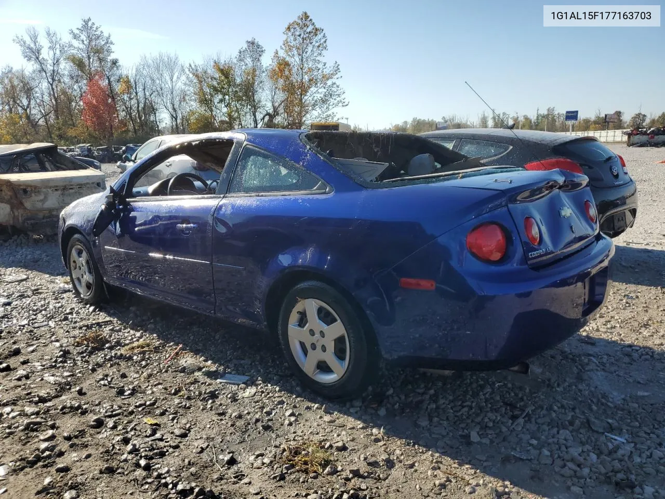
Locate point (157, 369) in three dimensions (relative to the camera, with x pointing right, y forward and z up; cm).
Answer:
(-124, 354, -85)

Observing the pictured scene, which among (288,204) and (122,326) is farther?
(122,326)

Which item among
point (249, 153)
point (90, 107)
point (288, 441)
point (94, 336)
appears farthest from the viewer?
point (90, 107)

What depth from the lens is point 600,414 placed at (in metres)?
2.76

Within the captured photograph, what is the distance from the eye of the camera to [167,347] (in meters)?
3.95

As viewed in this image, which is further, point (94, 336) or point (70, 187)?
point (70, 187)

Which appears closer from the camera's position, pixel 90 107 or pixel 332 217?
pixel 332 217

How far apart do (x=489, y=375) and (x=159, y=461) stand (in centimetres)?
203

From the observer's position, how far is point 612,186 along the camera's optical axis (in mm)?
5562

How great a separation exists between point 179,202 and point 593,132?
64.0m

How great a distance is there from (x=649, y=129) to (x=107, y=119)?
49.6 meters

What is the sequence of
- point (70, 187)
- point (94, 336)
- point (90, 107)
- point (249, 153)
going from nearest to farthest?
point (249, 153)
point (94, 336)
point (70, 187)
point (90, 107)

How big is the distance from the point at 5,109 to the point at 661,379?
230ft

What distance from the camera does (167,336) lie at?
419 cm

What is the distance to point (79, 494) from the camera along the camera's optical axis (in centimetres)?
223

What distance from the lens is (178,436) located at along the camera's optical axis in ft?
8.76

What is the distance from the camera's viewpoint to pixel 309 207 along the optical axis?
2.91 m

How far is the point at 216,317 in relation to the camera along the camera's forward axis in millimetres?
3627

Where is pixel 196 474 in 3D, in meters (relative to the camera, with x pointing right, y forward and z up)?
(-0.64, 2.35, -1.05)

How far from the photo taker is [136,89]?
58.8 metres

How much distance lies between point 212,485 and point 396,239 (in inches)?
56.6

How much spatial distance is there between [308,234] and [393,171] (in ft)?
3.77

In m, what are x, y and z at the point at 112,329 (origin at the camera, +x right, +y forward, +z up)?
(-1.90, 4.35, -0.69)
